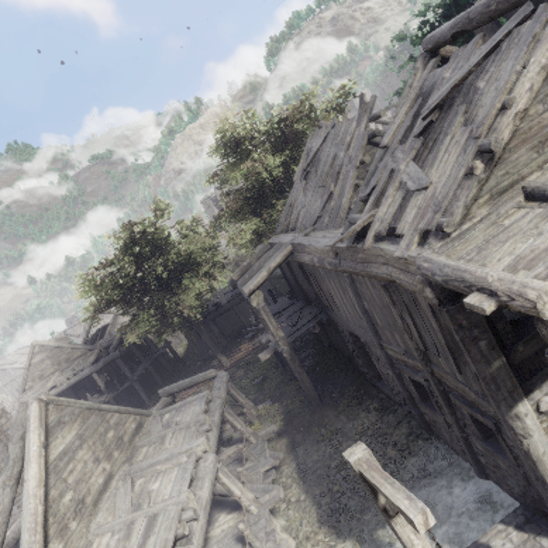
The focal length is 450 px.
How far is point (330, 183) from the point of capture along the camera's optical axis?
1558cm

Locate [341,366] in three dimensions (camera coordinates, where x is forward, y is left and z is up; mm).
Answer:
(17891, -2746, -3772)

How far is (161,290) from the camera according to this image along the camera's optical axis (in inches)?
1154

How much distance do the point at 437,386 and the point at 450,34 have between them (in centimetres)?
813

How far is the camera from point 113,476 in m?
12.5

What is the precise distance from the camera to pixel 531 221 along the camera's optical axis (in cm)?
669

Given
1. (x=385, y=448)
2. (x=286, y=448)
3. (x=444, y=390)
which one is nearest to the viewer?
(x=444, y=390)

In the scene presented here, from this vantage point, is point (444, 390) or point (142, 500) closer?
point (444, 390)

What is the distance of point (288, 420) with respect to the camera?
1749 centimetres

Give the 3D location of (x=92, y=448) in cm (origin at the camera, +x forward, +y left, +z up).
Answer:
(1244, 500, -485)

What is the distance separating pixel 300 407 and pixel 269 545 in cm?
682

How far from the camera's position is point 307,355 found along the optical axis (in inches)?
856

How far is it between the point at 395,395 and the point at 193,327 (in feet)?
59.0

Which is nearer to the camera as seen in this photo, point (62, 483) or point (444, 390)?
point (444, 390)

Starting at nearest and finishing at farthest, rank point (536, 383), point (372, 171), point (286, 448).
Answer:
1. point (536, 383)
2. point (372, 171)
3. point (286, 448)

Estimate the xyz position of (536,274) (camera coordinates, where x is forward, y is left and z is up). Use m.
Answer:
(5.73, -3.40, -0.01)

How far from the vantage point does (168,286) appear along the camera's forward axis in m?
28.7

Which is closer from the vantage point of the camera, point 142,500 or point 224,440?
point 142,500

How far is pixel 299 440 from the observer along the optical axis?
16591 mm

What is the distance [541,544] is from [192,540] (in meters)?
6.85

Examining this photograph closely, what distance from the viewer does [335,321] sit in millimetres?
16275

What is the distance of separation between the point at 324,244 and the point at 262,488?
7.59 meters

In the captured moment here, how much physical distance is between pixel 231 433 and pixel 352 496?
274 inches
